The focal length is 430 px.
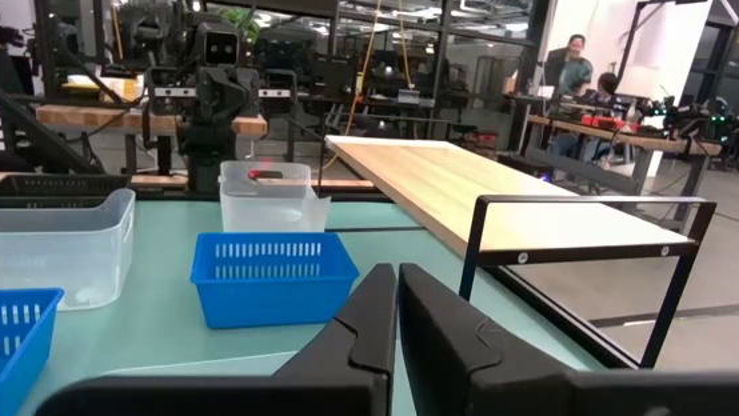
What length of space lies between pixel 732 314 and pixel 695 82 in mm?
2384

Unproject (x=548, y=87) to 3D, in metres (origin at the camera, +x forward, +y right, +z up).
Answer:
(3.567, 1.464, 0.986)

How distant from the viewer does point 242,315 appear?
401 millimetres

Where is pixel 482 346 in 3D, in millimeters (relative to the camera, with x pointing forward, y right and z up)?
(64, 17, -21)

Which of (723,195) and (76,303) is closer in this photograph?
(76,303)

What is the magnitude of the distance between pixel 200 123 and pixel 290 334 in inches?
16.25

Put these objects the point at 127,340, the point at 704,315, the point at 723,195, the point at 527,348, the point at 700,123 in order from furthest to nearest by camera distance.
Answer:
1. the point at 723,195
2. the point at 700,123
3. the point at 704,315
4. the point at 127,340
5. the point at 527,348

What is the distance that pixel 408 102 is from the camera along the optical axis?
14.871 feet

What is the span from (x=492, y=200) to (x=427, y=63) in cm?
467.0

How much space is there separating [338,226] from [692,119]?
9.881ft

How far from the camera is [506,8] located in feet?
15.35

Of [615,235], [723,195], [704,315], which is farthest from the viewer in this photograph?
[723,195]

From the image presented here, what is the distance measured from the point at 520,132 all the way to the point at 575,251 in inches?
143.23

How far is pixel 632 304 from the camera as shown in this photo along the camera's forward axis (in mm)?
2431

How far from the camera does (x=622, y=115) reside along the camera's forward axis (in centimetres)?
282.9

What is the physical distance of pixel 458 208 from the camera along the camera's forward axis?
1.126 feet

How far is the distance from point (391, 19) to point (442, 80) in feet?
2.75

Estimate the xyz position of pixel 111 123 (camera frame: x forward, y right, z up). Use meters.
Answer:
(1.903, -1.143, 0.375)

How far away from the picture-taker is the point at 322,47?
14.343 feet

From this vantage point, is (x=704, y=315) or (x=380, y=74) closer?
(x=704, y=315)

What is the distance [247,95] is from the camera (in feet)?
1.78

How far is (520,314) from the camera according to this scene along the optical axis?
495 millimetres

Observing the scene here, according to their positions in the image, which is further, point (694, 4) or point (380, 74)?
point (380, 74)
